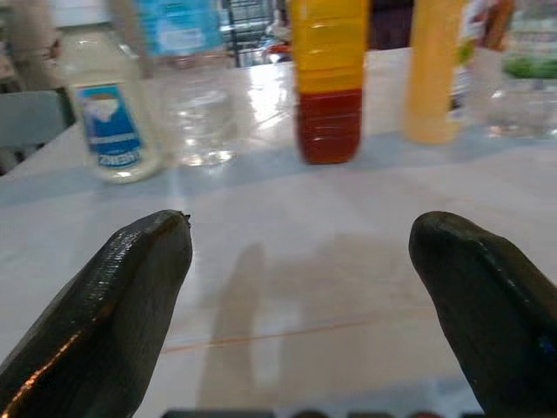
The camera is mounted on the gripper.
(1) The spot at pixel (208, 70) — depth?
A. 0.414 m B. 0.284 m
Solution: B
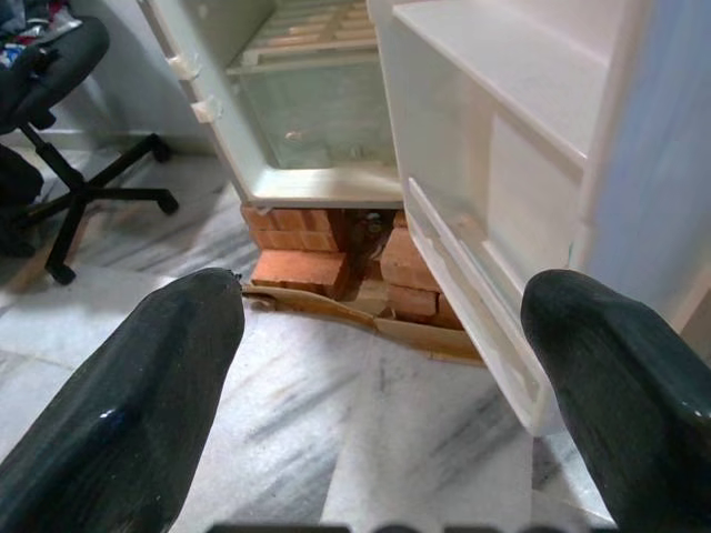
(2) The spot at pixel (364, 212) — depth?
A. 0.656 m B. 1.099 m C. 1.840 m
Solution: B
